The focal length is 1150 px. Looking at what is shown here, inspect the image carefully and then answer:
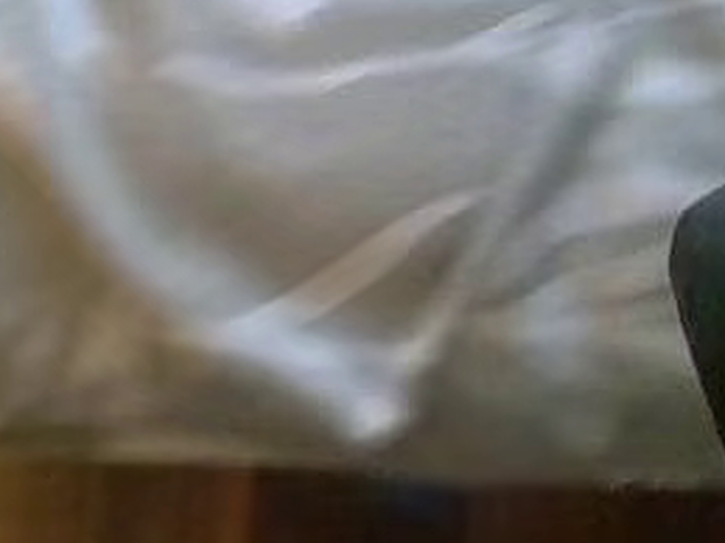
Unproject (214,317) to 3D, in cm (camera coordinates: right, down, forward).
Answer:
(-3.7, 1.1, 27.4)

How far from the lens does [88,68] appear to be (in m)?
0.26

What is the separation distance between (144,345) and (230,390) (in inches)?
0.97

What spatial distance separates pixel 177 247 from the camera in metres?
0.27

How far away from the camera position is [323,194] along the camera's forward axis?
269mm

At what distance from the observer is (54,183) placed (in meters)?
0.26

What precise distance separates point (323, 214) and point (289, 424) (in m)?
0.06

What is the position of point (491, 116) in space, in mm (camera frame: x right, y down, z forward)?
(30, -37, 270)

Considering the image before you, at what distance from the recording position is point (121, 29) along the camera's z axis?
0.26m

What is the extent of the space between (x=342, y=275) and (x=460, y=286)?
2.8 centimetres

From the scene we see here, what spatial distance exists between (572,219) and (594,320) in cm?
2.6

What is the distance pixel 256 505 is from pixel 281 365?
438 mm

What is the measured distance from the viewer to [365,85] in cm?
26.6

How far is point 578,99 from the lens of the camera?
27.2 centimetres

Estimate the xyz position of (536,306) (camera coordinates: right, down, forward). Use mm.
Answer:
(41, 8, 281)

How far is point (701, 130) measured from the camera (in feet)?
0.91

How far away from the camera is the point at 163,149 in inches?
10.37

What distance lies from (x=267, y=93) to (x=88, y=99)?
0.140 ft
